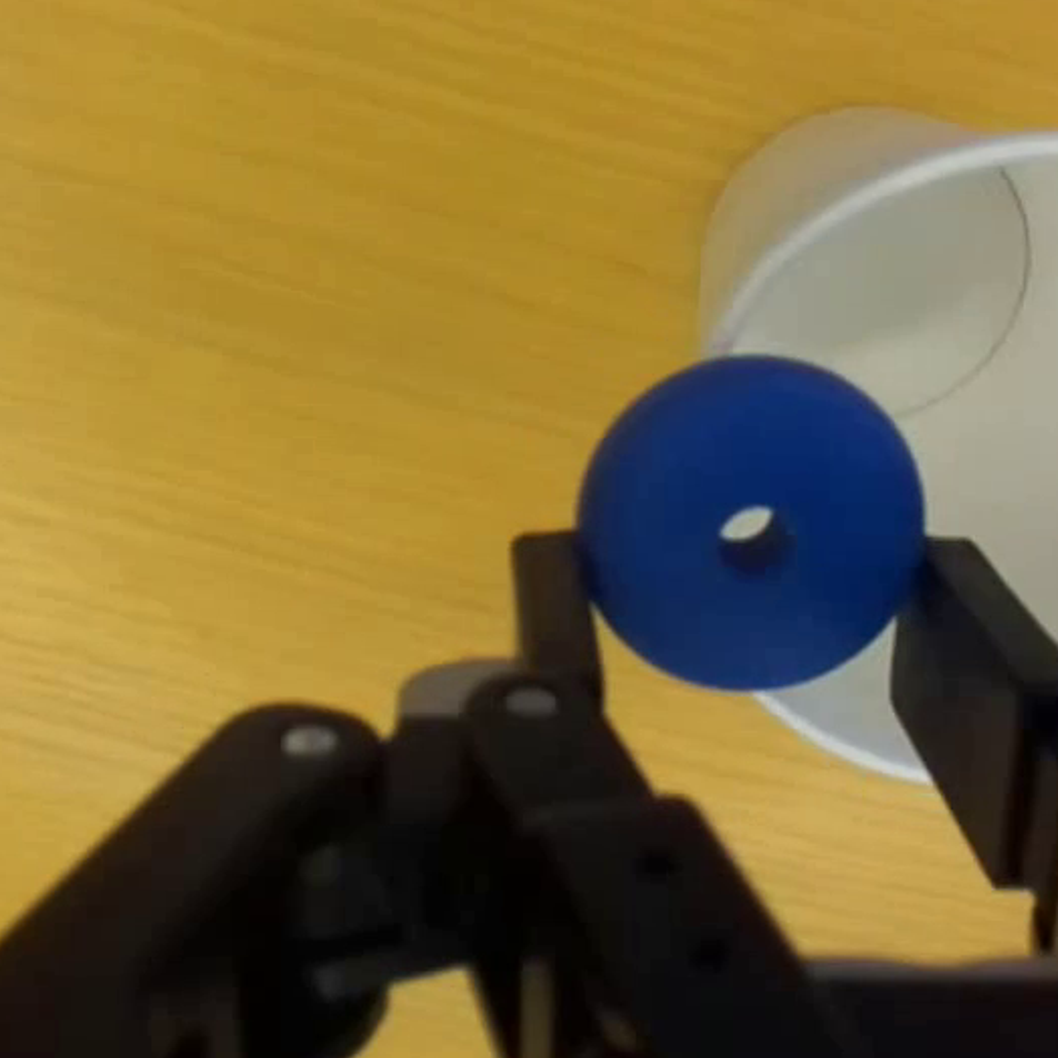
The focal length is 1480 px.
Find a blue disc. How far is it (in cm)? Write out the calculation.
Position in the image: (748, 479)
Endpoints: (578, 522), (923, 522)
Size in pixels = 923 - 578 = 345 px
Actual size: about 3.7 cm
Depth = focal length * actual size / size in pixels = 1480 * 3.7 / 345 = 15.9 cm
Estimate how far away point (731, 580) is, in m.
0.161
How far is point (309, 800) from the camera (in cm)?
11.1
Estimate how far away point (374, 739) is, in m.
0.121
